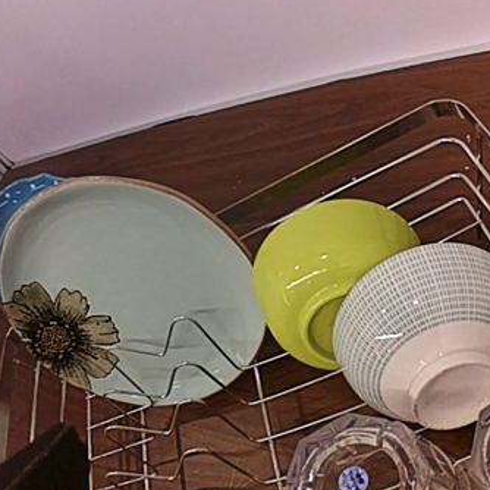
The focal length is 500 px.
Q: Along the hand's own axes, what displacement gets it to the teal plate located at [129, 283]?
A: left by 11.4 cm, down by 10.4 cm and forward by 21.5 cm
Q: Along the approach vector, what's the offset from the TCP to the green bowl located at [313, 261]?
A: 17.5 cm
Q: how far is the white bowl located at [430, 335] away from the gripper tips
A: 14.6 cm
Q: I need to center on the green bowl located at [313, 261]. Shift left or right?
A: right
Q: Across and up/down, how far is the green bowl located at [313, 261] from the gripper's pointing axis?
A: right by 1.0 cm and down by 6.0 cm
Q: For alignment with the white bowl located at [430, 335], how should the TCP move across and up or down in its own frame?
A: right by 6.4 cm and down by 6.4 cm
